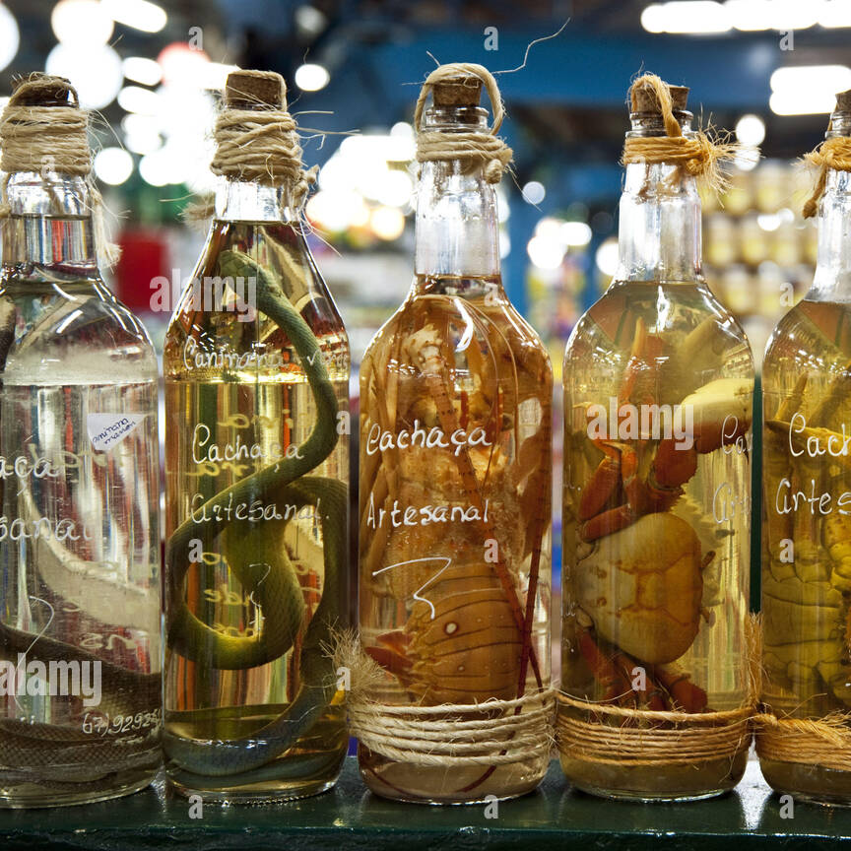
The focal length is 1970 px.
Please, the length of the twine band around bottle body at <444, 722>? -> My estimate is 9 cm.
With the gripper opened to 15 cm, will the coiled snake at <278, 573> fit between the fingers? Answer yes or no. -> yes
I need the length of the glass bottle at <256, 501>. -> 30 cm.
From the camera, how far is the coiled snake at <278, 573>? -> The coiled snake at <278, 573> sits about 83 cm away.
